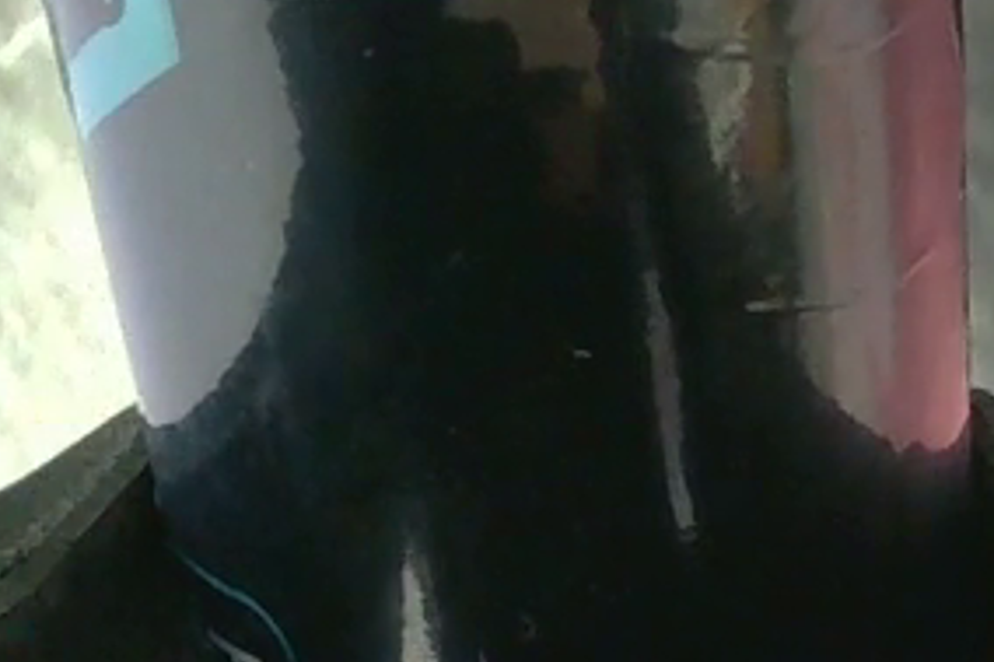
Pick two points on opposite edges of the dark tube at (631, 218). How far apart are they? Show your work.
True size ≈ 5.5 cm
Endpoints: (106, 238), (956, 207)
Size in the image = √((956 - 106)² + (238 - 207)²) = 851 px
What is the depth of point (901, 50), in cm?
9.4
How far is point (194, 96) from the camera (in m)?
0.087
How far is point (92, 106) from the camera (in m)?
0.094
